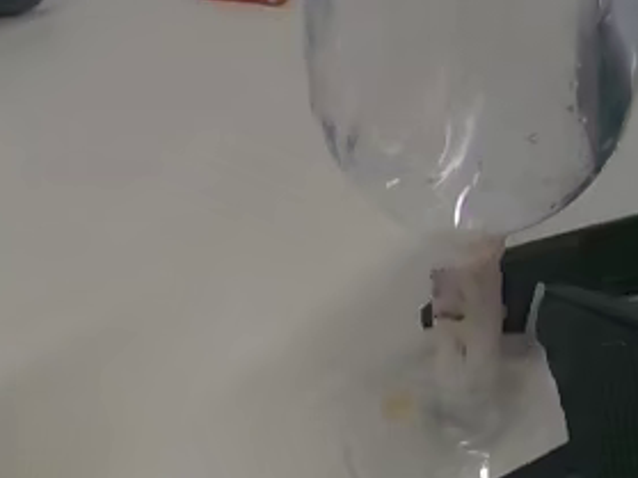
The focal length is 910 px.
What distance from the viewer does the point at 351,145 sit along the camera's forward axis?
17.7 cm

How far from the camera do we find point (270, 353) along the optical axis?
0.305m

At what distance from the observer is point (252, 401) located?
288mm

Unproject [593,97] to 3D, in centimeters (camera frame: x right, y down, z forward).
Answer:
(4.9, -2.6, 17.5)

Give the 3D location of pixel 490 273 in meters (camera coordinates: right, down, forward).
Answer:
(0.040, 0.008, 0.226)

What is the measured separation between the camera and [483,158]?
0.574ft

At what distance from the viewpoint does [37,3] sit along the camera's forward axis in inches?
23.77

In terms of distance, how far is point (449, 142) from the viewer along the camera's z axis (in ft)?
0.566

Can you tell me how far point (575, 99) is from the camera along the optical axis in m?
0.173

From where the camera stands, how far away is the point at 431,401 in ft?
0.923

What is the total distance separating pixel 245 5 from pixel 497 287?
38.9 cm

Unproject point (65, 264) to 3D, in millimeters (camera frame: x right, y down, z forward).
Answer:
(-102, 10, 356)

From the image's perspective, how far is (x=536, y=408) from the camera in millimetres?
275
